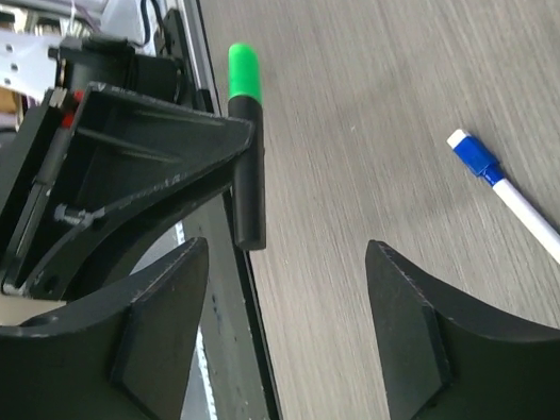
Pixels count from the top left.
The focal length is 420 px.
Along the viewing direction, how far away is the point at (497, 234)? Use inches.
roughly 10 in
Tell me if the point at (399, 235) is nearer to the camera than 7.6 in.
no
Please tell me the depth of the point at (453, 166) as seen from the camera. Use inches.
roughly 10 in
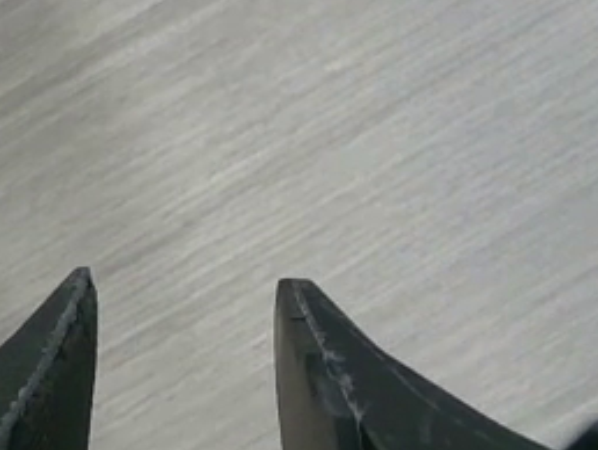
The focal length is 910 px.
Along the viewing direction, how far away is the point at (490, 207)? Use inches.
roughly 13 in
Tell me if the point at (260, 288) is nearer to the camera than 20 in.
yes
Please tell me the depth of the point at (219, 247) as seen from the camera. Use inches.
roughly 12 in
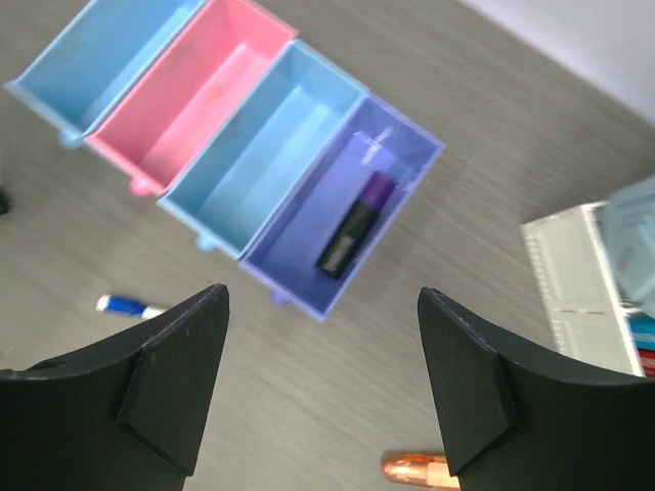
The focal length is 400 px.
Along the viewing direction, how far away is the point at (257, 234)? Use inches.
roughly 12 in
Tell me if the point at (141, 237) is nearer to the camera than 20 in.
yes
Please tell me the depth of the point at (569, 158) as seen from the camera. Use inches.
roughly 15 in
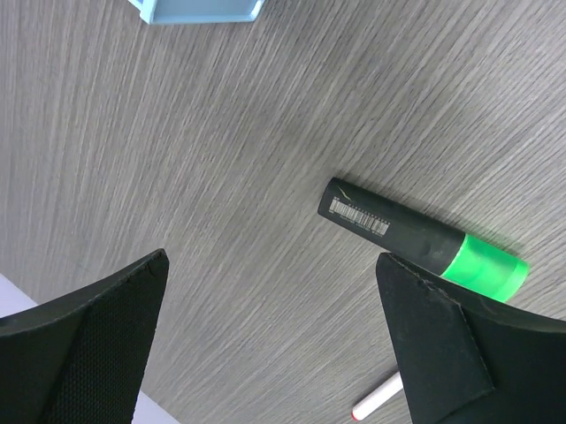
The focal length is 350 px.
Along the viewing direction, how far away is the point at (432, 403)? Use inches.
roughly 4 in
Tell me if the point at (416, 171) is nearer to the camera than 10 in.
yes
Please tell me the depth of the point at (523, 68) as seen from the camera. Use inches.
roughly 6 in
